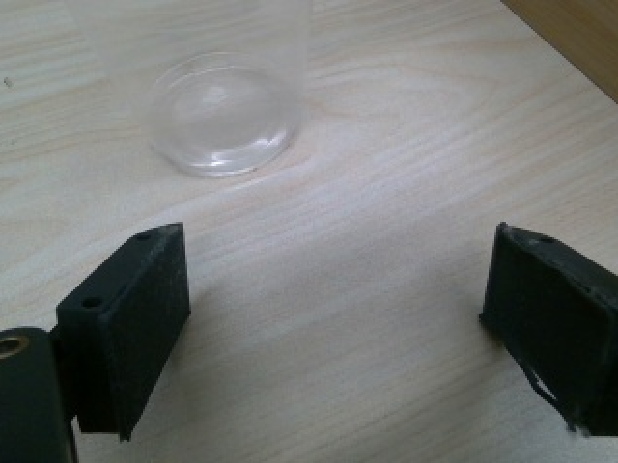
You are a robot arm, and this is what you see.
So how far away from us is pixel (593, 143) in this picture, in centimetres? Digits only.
13.0
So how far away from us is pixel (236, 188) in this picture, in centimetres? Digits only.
12.1
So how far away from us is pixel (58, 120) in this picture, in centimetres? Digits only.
13.5
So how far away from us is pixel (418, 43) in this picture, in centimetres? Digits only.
15.3
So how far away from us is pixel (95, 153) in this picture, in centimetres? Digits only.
12.8
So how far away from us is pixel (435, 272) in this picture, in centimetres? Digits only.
10.9
